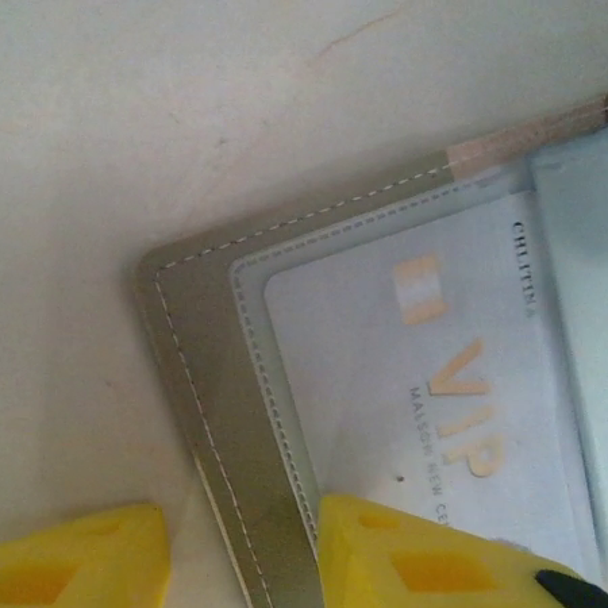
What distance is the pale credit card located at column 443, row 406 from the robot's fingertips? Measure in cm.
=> Distance from the claw tips to the pale credit card located at column 443, row 406 is estimated at 4.5 centimeters.
